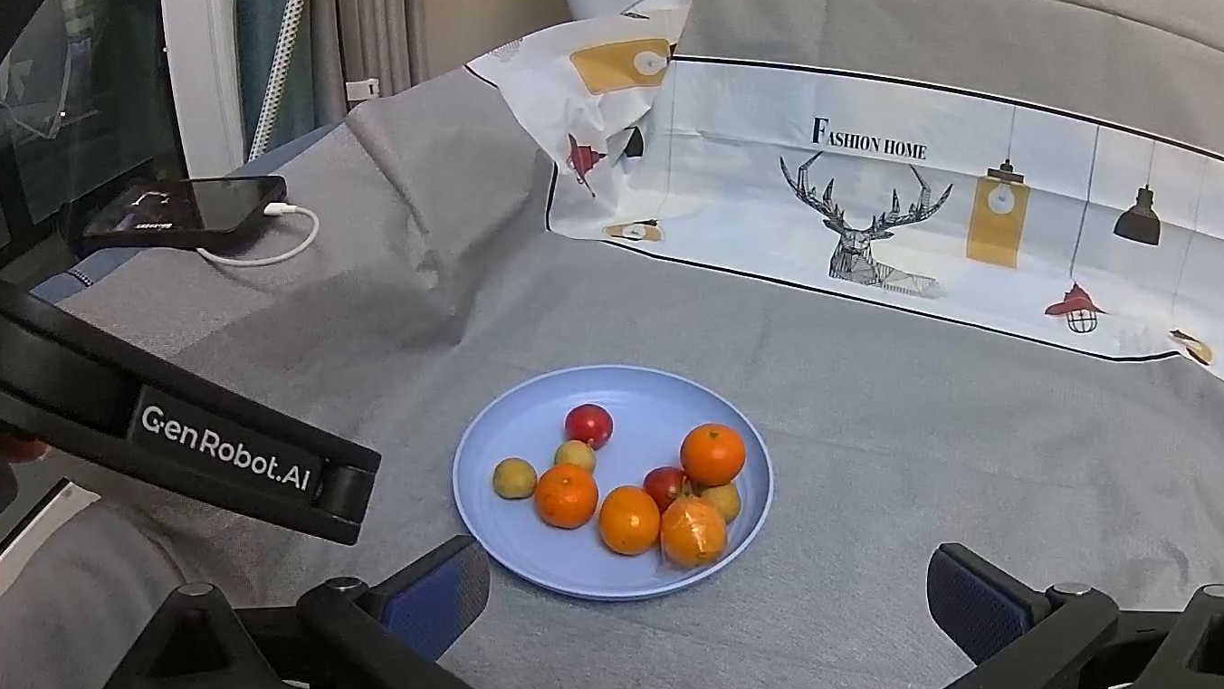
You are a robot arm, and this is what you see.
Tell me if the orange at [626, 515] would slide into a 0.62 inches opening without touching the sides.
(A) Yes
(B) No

(B)

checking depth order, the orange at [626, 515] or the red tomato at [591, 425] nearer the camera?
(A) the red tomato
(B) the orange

(B)

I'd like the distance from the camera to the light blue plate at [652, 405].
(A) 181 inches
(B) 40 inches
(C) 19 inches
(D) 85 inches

(C)

